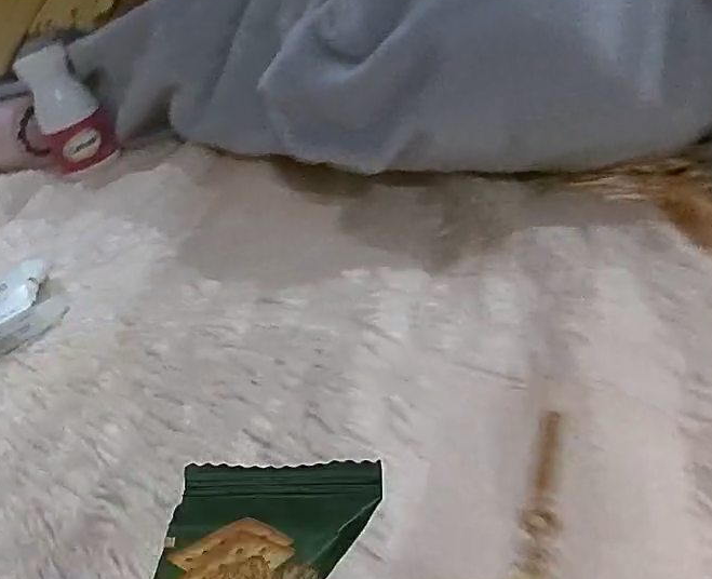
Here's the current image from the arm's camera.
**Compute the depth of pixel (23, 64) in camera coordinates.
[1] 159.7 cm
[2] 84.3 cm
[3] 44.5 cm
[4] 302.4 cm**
[3] 44.5 cm

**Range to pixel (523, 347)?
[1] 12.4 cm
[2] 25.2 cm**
[2] 25.2 cm

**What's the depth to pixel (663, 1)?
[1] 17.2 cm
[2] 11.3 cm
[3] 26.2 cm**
[3] 26.2 cm

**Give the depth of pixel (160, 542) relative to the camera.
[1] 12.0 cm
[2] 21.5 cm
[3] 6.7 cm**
[2] 21.5 cm

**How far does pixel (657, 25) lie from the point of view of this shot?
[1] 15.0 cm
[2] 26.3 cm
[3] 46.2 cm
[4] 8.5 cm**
[2] 26.3 cm

